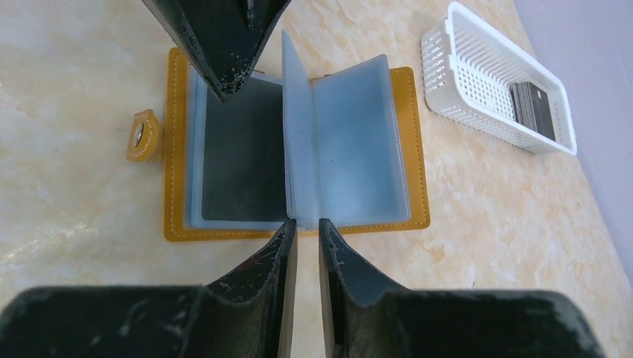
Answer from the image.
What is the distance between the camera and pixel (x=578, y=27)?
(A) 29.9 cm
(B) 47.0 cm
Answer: (B) 47.0 cm
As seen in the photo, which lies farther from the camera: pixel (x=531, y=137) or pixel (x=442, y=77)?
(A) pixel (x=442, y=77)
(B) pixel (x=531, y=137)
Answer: (B) pixel (x=531, y=137)
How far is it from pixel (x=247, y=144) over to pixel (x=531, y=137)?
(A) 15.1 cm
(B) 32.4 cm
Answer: (B) 32.4 cm
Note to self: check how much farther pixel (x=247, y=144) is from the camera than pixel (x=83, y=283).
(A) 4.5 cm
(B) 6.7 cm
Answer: (A) 4.5 cm
